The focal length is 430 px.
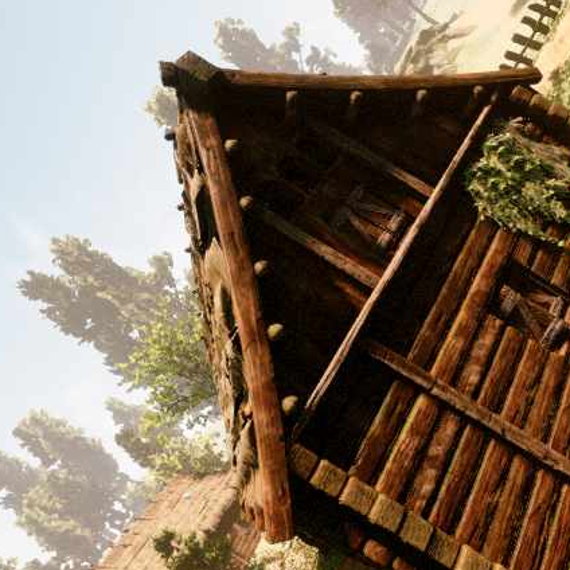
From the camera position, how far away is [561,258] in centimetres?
665

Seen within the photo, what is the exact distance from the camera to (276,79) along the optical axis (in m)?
7.23

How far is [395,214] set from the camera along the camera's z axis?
7085 mm

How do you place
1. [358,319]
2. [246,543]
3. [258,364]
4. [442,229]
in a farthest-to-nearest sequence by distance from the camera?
[246,543] → [442,229] → [358,319] → [258,364]

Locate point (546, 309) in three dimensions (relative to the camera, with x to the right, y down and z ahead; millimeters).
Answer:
(4084, 385, 6325)

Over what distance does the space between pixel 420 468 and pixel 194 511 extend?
27763 millimetres

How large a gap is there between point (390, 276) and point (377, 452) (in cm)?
238

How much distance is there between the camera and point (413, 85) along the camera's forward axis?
7660mm

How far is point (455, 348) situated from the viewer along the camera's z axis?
5.63m

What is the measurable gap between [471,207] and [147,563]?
27.3 meters

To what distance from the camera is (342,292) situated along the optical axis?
6269mm

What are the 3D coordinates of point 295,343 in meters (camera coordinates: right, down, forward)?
(0.16, 0.81, 5.81)

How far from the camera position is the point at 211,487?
3027cm

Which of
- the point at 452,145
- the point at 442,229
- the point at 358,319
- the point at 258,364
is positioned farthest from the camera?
the point at 452,145

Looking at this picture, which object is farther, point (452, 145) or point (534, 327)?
point (452, 145)

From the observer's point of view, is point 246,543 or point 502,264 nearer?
point 502,264

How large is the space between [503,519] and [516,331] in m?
2.60

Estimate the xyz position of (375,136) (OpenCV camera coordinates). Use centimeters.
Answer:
(163, -255, 780)

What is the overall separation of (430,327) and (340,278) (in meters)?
1.49

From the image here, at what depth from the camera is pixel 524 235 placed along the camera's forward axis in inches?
266

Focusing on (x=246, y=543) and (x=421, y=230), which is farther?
(x=246, y=543)

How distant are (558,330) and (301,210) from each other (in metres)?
4.24

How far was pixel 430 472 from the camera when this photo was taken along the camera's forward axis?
4.84m
